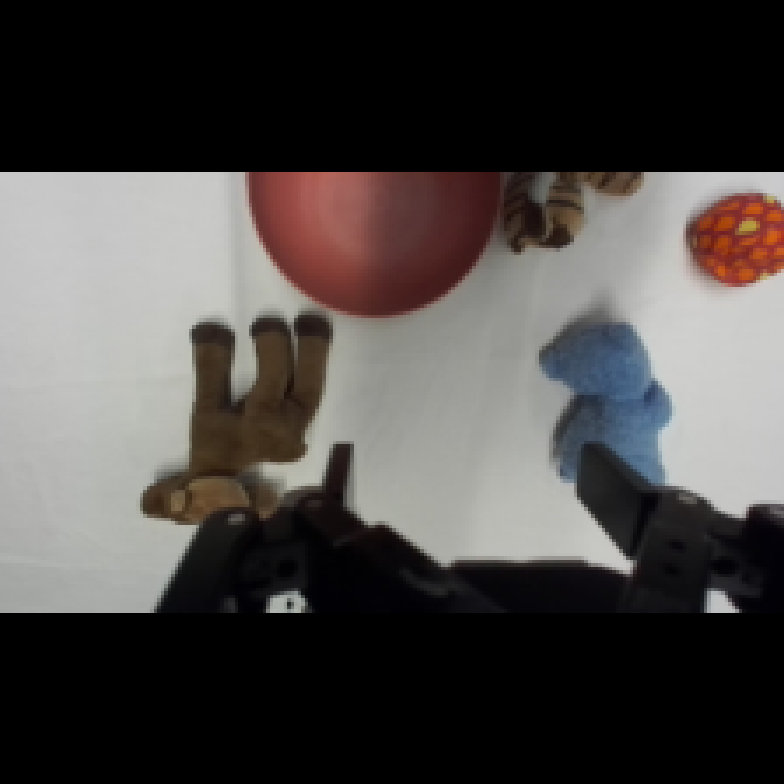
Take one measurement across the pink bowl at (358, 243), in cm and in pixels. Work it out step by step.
Physical span: about 16.1 cm
Edge pixels: (267, 245), (484, 245)
Span in the image = 484 - 267 = 217 px
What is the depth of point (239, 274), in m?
0.374
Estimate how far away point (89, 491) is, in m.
0.451
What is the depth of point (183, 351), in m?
0.398
